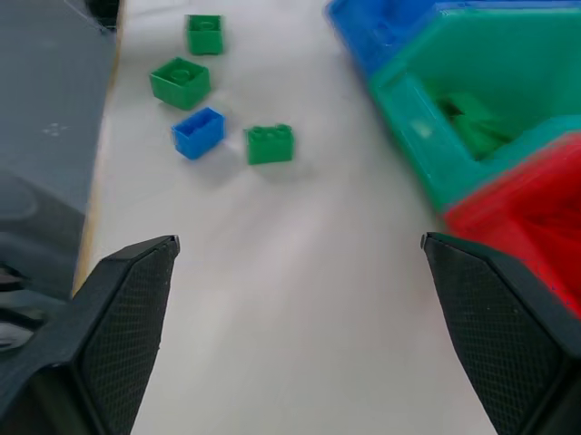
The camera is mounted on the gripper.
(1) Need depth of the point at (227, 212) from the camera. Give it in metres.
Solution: around 0.222 metres
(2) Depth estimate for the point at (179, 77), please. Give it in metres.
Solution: around 0.277 metres
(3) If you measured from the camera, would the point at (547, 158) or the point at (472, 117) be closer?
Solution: the point at (547, 158)
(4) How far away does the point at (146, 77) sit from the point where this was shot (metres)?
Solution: around 0.299 metres
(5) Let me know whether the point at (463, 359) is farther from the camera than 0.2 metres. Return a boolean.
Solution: false
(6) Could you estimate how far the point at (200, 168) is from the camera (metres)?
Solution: around 0.243 metres
